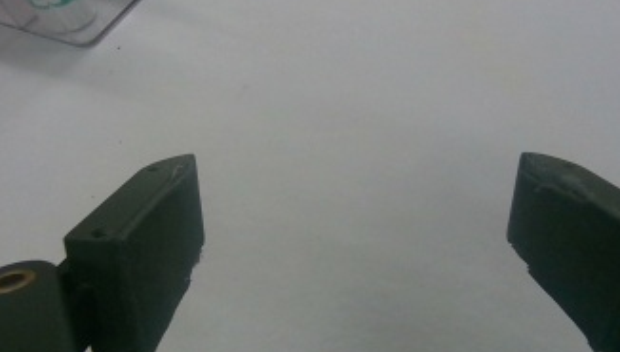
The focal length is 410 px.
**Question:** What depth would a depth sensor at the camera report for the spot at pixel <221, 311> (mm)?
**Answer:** ~146 millimetres.

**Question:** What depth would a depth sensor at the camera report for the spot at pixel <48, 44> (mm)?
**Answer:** ~225 millimetres.

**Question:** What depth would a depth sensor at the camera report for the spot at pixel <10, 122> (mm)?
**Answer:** ~197 millimetres.

